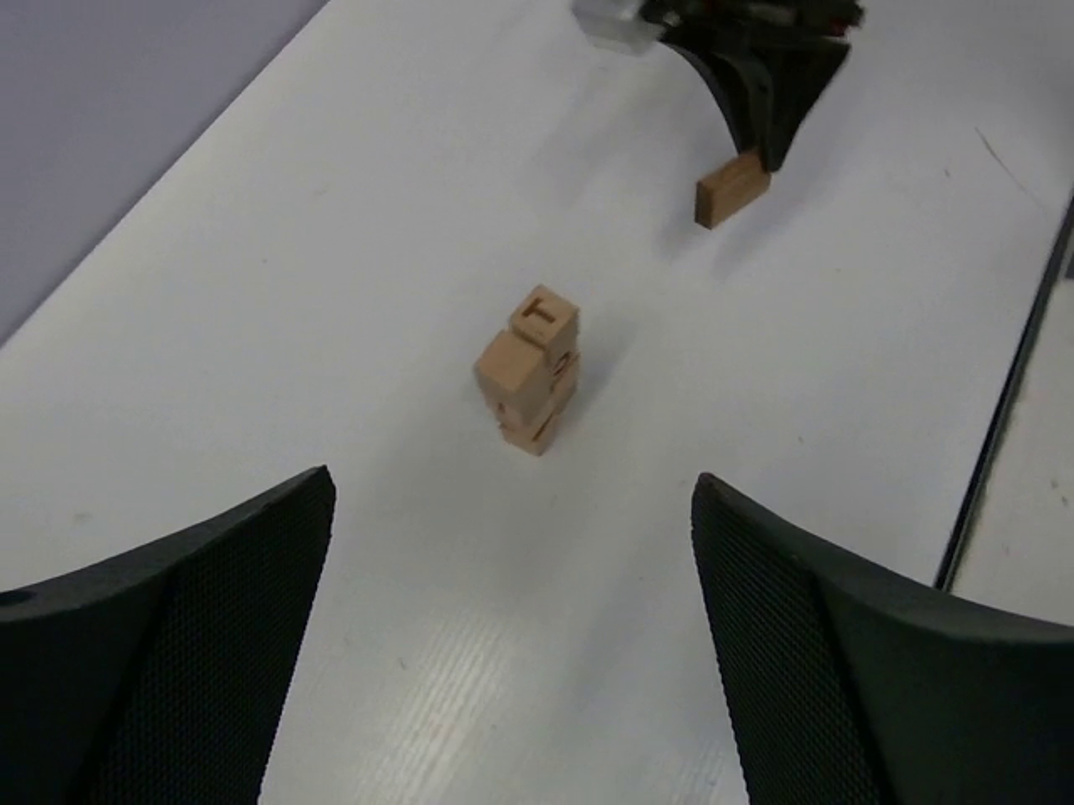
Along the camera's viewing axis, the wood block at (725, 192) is 404mm out.
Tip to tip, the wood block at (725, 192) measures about 52mm.
